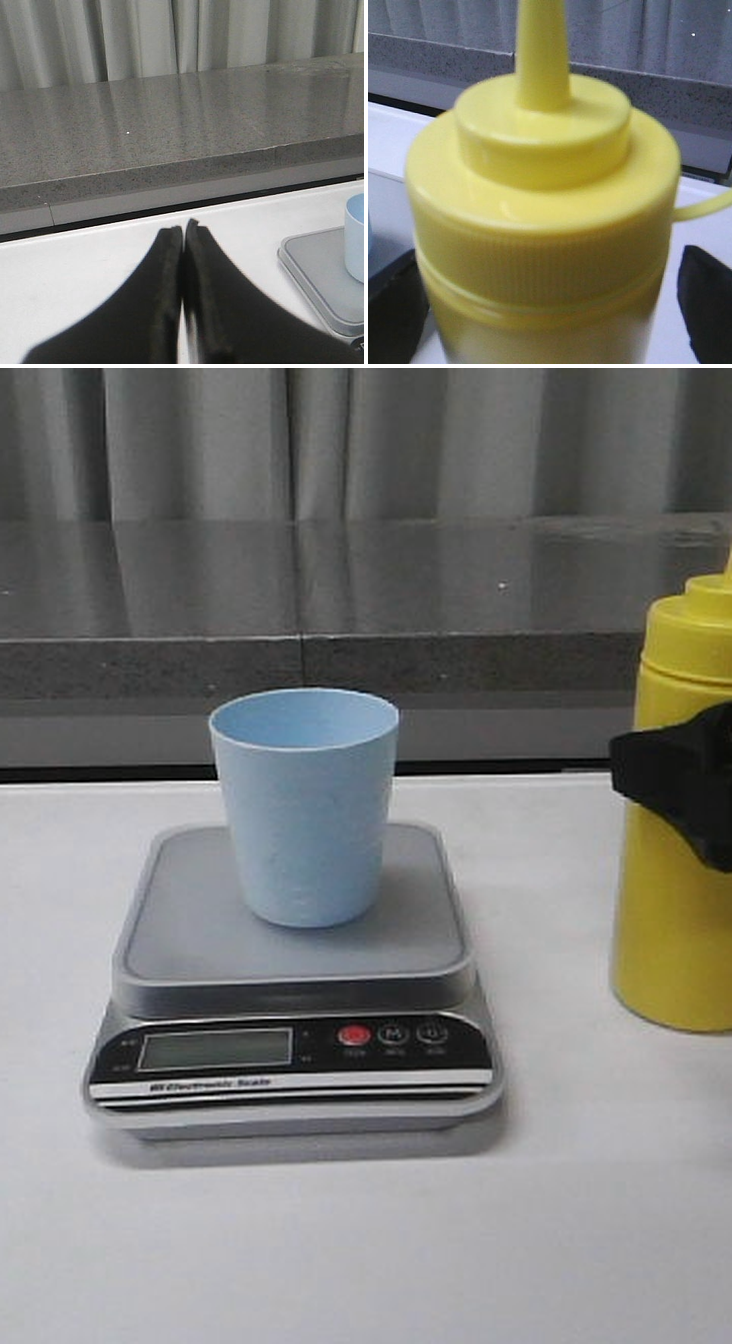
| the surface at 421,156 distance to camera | 8.2 cm |
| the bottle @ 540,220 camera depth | 6.5 cm |
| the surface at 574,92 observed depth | 8.4 cm |
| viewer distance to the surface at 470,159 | 7.5 cm |
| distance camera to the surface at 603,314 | 7.9 cm |
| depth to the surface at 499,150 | 7.0 cm |
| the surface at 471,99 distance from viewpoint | 8.4 cm |
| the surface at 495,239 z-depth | 6.5 cm |
